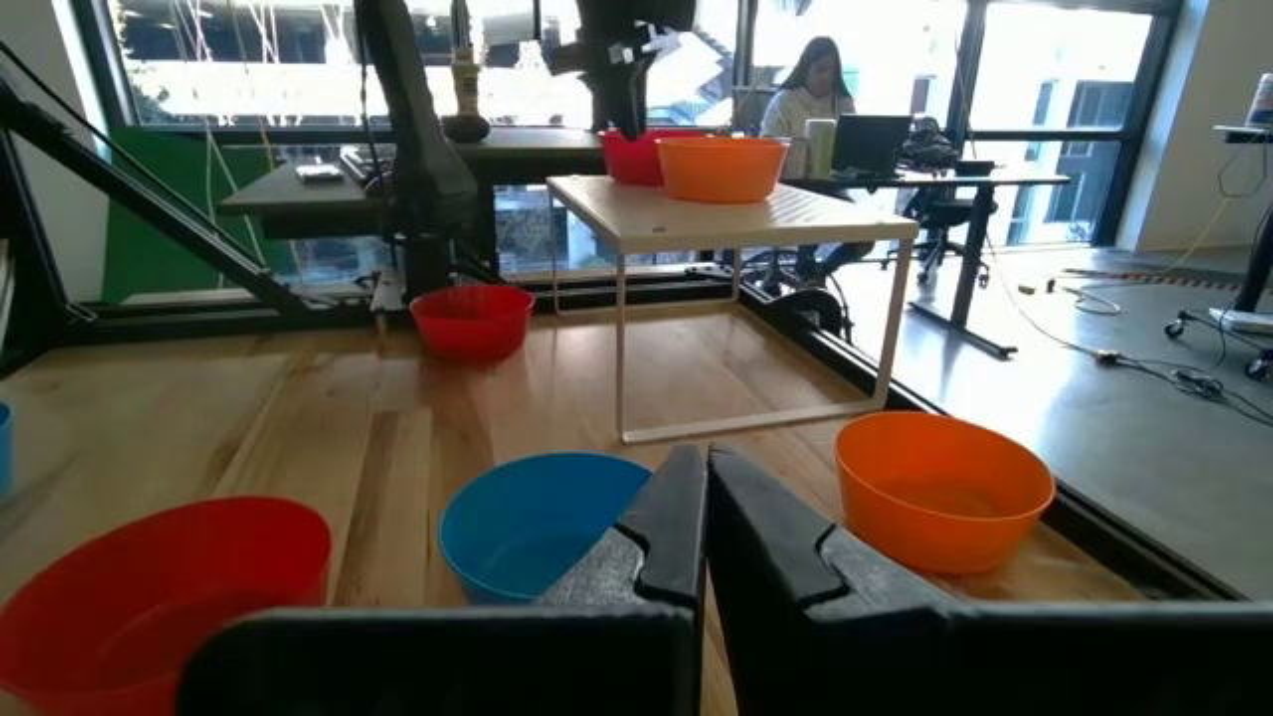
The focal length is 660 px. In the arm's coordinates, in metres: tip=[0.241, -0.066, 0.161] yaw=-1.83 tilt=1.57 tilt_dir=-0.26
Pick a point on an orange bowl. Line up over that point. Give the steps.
Orange bowl: pixel (947, 490)
Spot straight below the gripper: below the picture
Error right in the picture ≈ 0.177 m
Error up in the picture ≈ 0.267 m
Picture right, in the arm's axes = (cos(yaw), sin(yaw)) = (cos(-1.83), sin(-1.83)) = (-0.256, -0.967)
Picture up, in the arm's axes = (-sin(yaw), cos(yaw)) = (0.967, -0.256)
Move = error right · picture right + error up · picture up = 0.177 · (-0.256, -0.967) + 0.267 · (0.967, -0.256) = (0.213, -0.240) m
Goal = tip + move = (0.241, -0.066) + (0.213, -0.240) = (0.454, -0.306) m
Length of the move = √(0.213² + (-0.240)²) = 0.321 m
Lined up already (within 0.02 m)? 0.321 ≥ 0.02, so no
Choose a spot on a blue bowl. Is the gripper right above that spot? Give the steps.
Blue bowl: pixel (532, 514)
Spot straight below the gripper: below the picture
Error right in the picture ≈ -0.078 m
Error up in the picture ≈ 0.224 m
Picture right, in the arm's axes = (cos(yaw), sin(yaw)) = (cos(-1.83), sin(-1.83)) = (-0.256, -0.967)
Picture up, in the arm's axes = (-sin(yaw), cos(yaw)) = (0.967, -0.256)
Move = error right · picture right + error up · picture up = -0.078 · (-0.256, -0.967) + 0.224 · (0.967, -0.256) = (0.237, 0.018) m
Goal = tip + move = (0.241, -0.066) + (0.237, 0.018) = (0.478, -0.048) m
Length of the move = √(0.237² + 0.018²) = 0.238 m
Lined up (within 0.02 m)? 0.238 ≥ 0.02, so no
